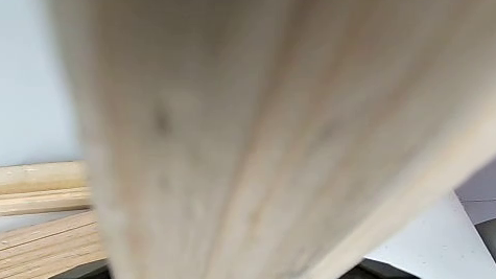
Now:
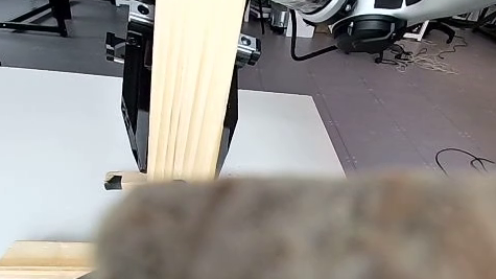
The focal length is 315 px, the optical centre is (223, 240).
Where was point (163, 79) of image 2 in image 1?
out of view
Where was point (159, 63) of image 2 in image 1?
out of view
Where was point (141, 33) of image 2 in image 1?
out of view
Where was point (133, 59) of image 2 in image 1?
out of view
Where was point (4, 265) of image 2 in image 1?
out of view
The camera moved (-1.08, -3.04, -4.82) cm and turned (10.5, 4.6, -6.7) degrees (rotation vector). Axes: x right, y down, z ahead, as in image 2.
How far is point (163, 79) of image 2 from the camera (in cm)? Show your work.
In image 1: out of view, so can't triangulate
Estimated depth ≈ 13.0 cm
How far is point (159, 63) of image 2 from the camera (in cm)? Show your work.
In image 1: out of view, so can't triangulate
Estimated depth ≈ 12.7 cm
